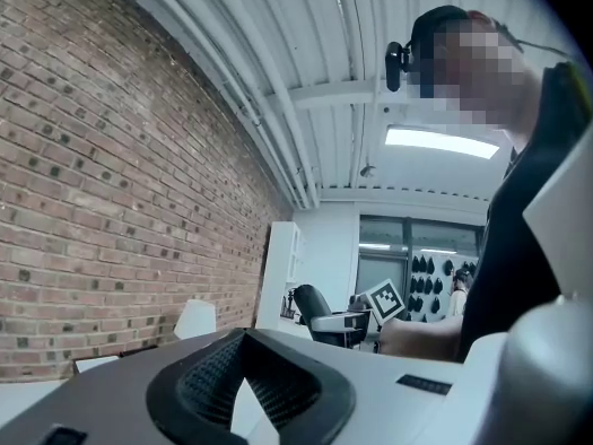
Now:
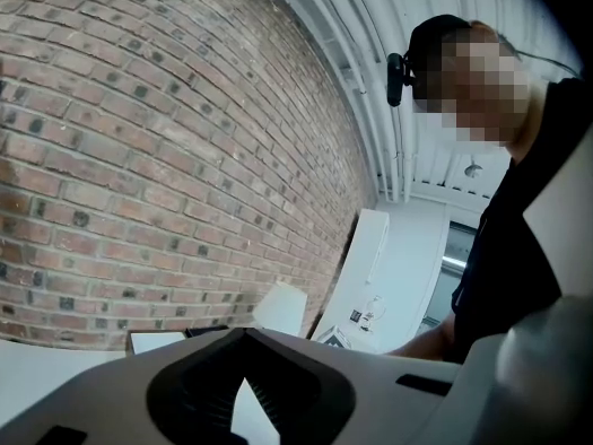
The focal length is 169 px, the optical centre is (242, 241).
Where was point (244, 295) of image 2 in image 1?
[166, 316]
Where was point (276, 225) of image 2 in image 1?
[182, 253]
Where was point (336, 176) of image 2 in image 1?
[238, 201]
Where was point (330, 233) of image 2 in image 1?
[242, 248]
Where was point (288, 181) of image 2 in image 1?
[187, 216]
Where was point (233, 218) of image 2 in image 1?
[140, 256]
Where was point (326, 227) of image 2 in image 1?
[237, 245]
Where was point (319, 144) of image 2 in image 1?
[215, 179]
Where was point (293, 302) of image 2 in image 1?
[202, 315]
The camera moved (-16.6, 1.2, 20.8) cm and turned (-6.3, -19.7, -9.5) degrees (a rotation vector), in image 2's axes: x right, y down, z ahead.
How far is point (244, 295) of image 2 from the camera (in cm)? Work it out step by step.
Match in image 1: (166, 316)
Lens distortion: too large to triangulate
Estimated depth ≈ 77.1 cm
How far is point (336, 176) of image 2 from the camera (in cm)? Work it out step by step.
Match in image 1: (238, 201)
Lens distortion: too large to triangulate
Estimated depth ≈ 108.4 cm
